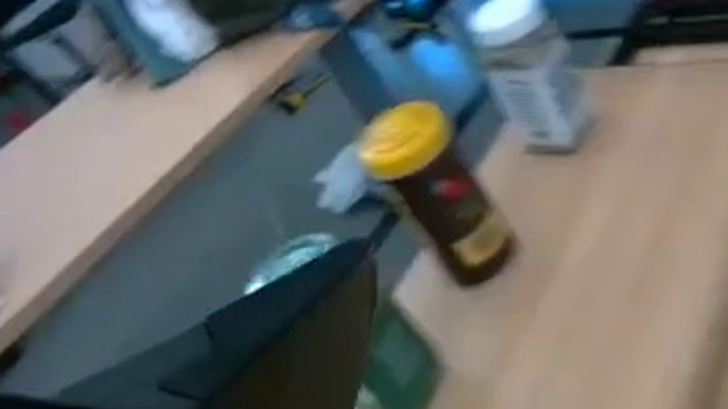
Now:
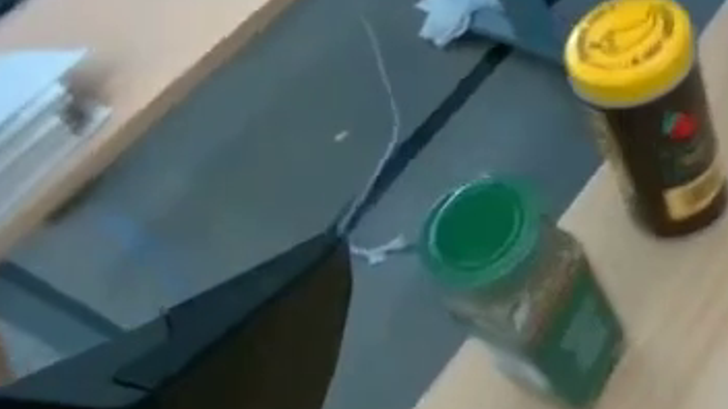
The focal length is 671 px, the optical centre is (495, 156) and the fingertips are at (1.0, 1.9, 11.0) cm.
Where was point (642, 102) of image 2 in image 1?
[413, 171]
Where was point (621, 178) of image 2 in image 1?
[426, 242]
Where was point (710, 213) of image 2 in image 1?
[498, 260]
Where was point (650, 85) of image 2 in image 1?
[417, 158]
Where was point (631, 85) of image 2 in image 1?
[404, 159]
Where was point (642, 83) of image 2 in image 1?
[410, 157]
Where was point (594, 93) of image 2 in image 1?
[382, 171]
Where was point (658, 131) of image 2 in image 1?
[430, 192]
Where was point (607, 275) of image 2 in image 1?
[422, 322]
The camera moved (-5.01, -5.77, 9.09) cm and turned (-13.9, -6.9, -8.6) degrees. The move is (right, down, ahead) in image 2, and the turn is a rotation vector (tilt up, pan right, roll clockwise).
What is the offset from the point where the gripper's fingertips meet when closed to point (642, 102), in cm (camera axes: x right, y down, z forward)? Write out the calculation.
Match in image 1: (413, 171)
Lens distortion: small
Corrected for the turn = (413, 171) rotated by (13.9, 6.9, 8.6) degrees = (504, 0)
Disparity in x = 504 - 642 = -138 px
Pixels from centre = 504 - 495 = 9 px
Depth = (focal length * move right - pixels from centre * move ahead) / disparity = (671 * (-5.01) - 9 * 9.09) / (-138) = (-3361.71 - 81.81) / (-138) = -3443.52 / (-138) = 25.0 cm
Right of the camera = (x - centre x) * depth / focal length = (642 - 495) * 25.0 / 671 = 5.5 cm
Down from the camera = (y - centre y) * depth / focal length = (102 - 156) * 25.0 / 671 = -2.0 cm
Offset = (right, down, depth) - fingertips = (5.5, -2.0, 25.0) - (1.0, 1.9, 11.0) = (4.5, -3.9, 14.0) cm
Would closing now pinch that exact spot? no
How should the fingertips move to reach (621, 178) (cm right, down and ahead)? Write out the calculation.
Match in image 1: (426, 242)
Lens distortion: small
Corrected for the turn = (426, 242) rotated by (13.9, 6.9, 8.6) degrees = (507, 74)
Disparity in x = 507 - 621 = -114 px
Pixels from centre = 507 - 495 = 12 px
Depth = (focal length * move right - pixels from centre * move ahead) / disparity = (671 * (-5.01) - 12 * 9.09) / (-114) = (-3361.71 - 109.08) / (-114) = -3470.79 / (-114) = 30.4 cm
Right of the camera = (x - centre x) * depth / focal length = (621 - 495) * 30.4 / 671 = 5.7 cm
Down from the camera = (y - centre y) * depth / focal length = (178 - 156) * 30.4 / 671 = 1.0 cm
Offset = (right, down, depth) - fingertips = (5.7, 1.0, 30.4) - (1.0, 1.9, 11.0) = (4.7, -0.9, 19.4) cm
Would closing now pinch that exact spot? no
